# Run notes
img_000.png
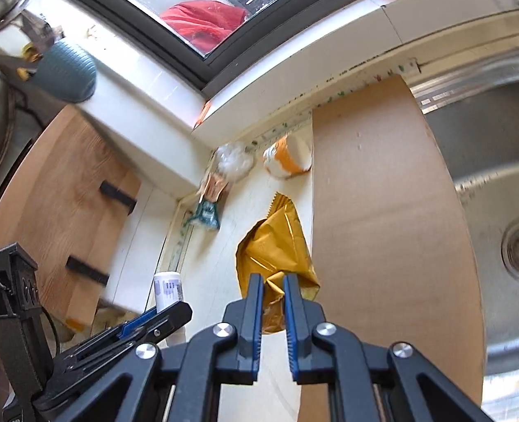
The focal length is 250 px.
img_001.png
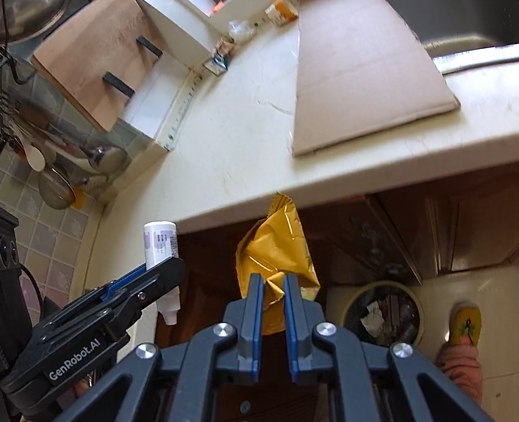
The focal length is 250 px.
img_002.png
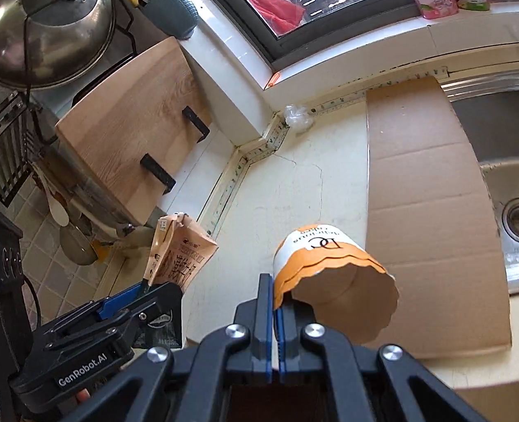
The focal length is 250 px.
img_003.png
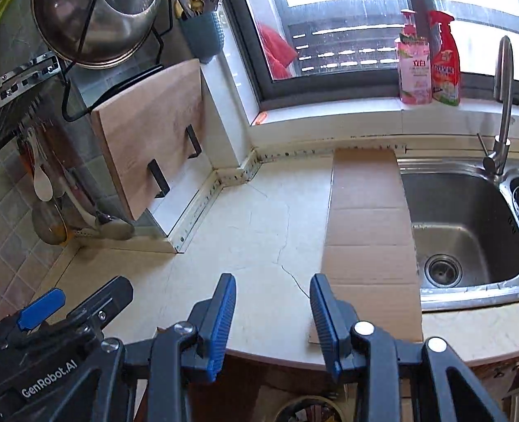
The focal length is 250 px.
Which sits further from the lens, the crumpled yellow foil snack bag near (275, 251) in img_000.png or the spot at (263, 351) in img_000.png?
The spot at (263, 351) in img_000.png.
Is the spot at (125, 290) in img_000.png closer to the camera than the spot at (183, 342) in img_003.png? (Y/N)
N.
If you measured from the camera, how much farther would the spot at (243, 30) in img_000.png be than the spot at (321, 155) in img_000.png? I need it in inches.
4.1 inches.
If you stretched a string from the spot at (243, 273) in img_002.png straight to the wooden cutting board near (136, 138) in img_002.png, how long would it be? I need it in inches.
11.1 inches.
